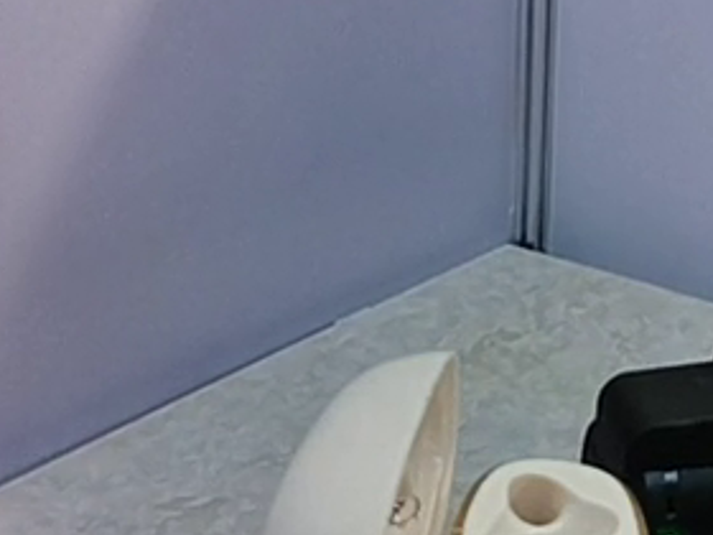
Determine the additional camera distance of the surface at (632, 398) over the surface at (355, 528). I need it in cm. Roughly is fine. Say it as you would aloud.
Nineteen centimetres
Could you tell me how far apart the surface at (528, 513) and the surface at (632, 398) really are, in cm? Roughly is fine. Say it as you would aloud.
Nineteen centimetres
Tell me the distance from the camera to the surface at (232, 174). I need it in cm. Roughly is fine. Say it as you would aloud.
Sixty-nine centimetres
